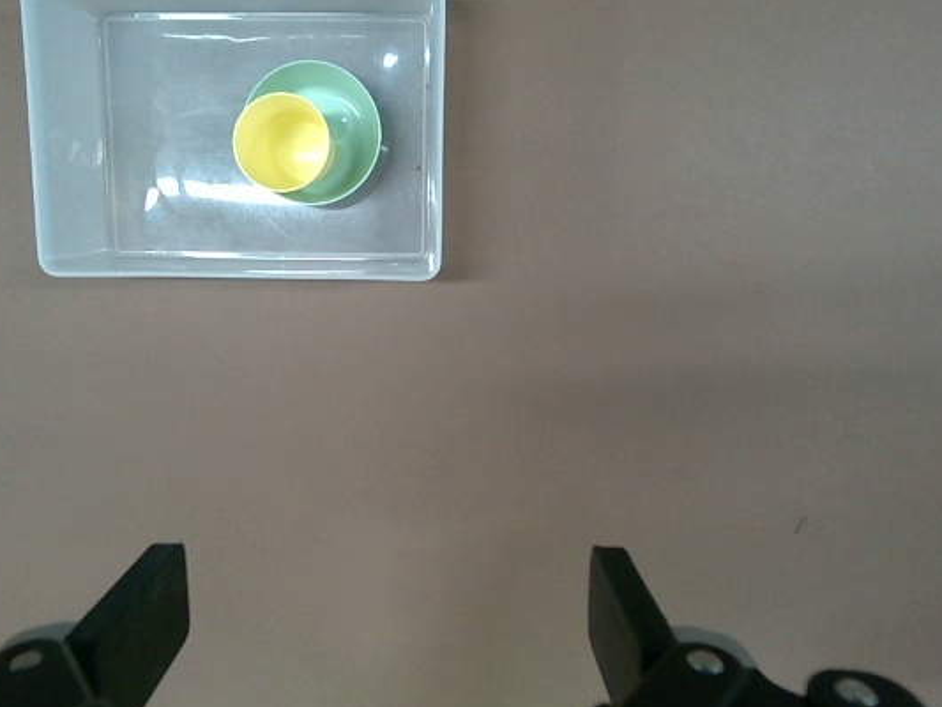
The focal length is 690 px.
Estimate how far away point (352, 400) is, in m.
0.655
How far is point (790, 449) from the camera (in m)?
0.657
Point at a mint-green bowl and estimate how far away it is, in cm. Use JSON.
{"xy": [345, 101], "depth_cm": 59.4}
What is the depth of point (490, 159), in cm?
62.2
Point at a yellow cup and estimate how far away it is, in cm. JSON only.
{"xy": [281, 136], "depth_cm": 55.0}
